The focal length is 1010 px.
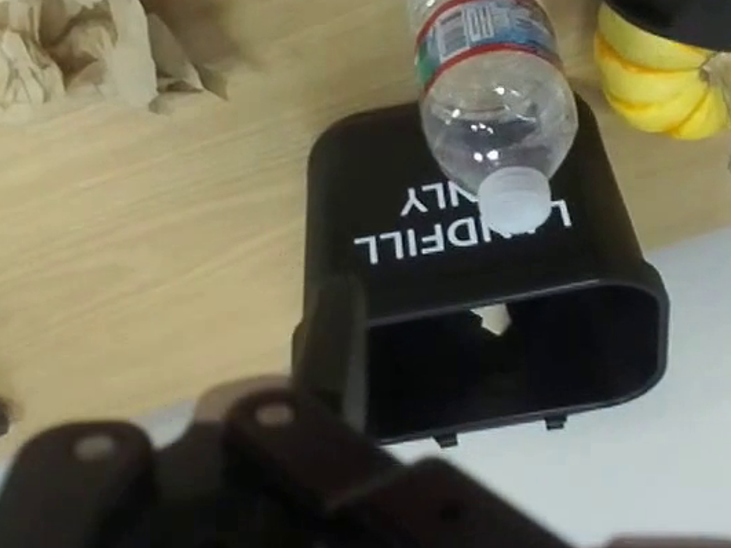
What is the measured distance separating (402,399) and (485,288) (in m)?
0.143

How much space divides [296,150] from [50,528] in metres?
0.563

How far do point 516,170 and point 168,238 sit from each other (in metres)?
0.372

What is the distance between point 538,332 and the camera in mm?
625

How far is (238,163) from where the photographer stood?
0.657 meters

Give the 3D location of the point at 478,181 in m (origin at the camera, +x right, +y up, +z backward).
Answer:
(0.047, 0.039, -0.414)

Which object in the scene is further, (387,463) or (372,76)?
(372,76)

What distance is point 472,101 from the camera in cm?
41.1

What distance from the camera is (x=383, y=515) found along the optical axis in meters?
0.092

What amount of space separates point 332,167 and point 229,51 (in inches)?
3.53

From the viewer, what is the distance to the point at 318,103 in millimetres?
619

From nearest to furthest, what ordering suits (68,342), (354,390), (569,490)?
1. (354,390)
2. (569,490)
3. (68,342)

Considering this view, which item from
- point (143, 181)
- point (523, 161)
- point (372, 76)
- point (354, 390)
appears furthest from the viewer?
point (143, 181)

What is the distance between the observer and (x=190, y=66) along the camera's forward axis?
1.793 ft

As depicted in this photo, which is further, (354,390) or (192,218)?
(192,218)

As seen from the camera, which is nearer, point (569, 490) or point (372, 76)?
point (372, 76)

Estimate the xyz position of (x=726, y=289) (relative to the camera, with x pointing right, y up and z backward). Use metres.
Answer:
(0.275, -0.012, -0.751)

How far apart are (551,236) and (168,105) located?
0.217m

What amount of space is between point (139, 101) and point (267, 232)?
0.654 ft

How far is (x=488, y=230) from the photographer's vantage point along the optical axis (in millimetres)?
522

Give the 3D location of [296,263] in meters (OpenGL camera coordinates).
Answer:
(-0.049, 0.008, -0.746)

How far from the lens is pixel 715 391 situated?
72.3 centimetres

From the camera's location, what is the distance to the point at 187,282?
0.758 meters
